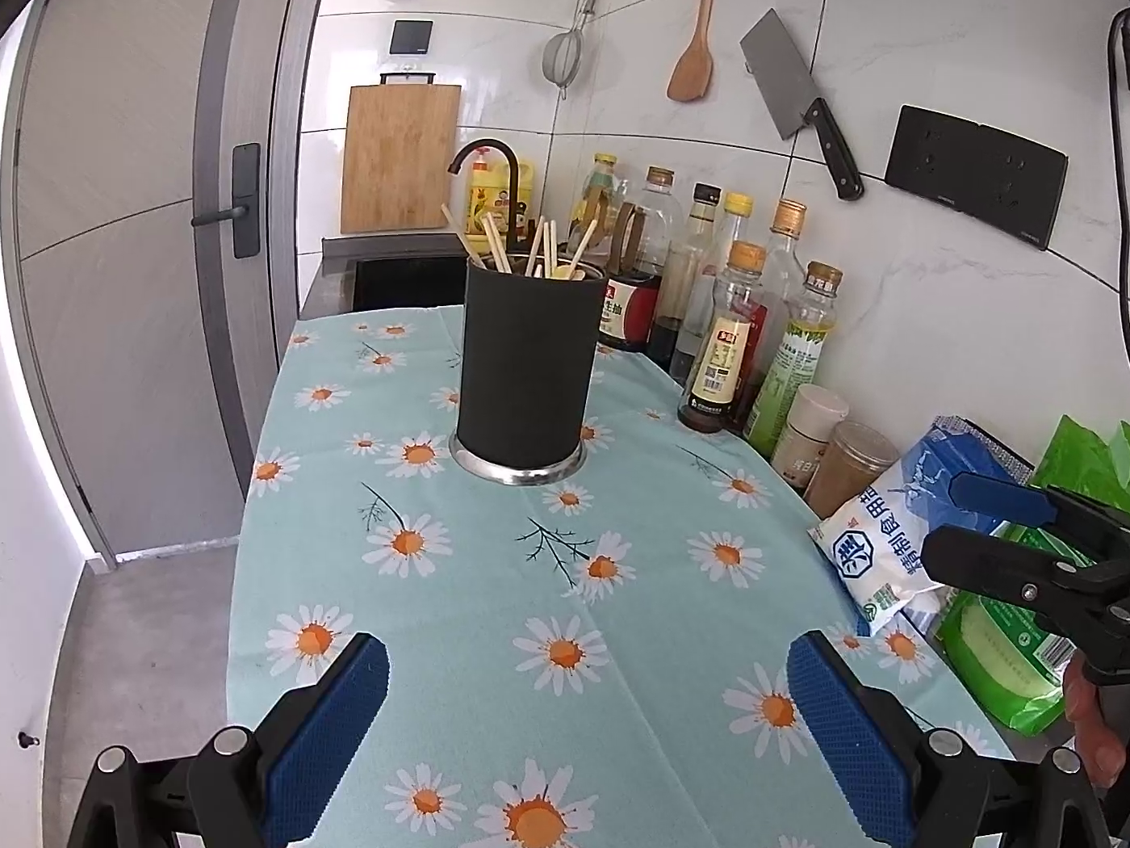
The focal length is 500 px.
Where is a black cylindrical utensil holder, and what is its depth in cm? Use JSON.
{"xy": [525, 367], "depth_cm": 34.6}
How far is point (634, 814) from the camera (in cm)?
21.0
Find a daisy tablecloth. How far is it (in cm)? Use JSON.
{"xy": [588, 605], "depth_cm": 31.4}
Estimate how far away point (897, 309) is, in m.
0.375
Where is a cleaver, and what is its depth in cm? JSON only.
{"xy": [797, 99], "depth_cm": 38.0}
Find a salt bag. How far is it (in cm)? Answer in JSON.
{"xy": [902, 532], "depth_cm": 33.6}
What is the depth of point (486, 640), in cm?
27.9
